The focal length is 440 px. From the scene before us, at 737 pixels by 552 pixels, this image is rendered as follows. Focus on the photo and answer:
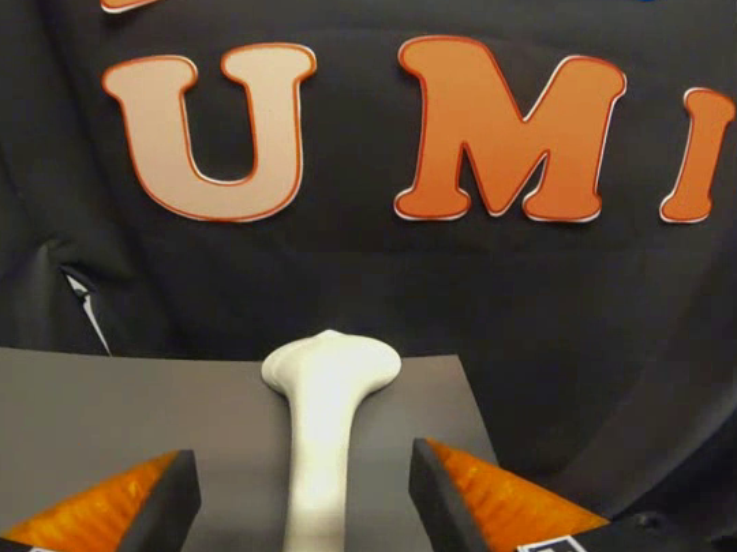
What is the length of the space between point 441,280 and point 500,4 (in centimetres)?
56.0

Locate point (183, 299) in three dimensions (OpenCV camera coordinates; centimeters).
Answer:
(-37.5, 5.6, 84.1)

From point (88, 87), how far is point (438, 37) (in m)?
0.581

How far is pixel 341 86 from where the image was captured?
0.608 metres

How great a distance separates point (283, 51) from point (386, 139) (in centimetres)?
22.7

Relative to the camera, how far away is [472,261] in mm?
776

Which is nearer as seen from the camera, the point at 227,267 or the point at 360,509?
the point at 360,509

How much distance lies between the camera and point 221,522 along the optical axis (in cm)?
21.9

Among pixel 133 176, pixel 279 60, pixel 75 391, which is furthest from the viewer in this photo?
pixel 133 176

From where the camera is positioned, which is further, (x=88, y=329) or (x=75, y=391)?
(x=88, y=329)

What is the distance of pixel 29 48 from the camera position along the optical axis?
46.0 cm

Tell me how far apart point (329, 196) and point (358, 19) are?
33.7cm

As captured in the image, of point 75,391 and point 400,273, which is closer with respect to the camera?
point 75,391

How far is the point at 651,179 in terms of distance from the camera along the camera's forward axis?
678 mm

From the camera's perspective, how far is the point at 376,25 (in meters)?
0.553

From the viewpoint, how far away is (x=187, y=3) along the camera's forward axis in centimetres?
50.3

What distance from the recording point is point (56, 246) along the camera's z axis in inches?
26.83

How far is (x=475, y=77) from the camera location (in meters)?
0.594

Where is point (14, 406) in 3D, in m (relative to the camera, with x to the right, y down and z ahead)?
(-0.310, 0.140, 0.279)

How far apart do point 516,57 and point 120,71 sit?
0.636m

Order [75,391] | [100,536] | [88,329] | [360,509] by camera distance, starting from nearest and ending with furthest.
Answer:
1. [100,536]
2. [360,509]
3. [75,391]
4. [88,329]

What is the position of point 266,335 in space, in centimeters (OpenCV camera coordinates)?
(-20.9, 14.4, 89.0)

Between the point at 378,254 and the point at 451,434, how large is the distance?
51.1 centimetres
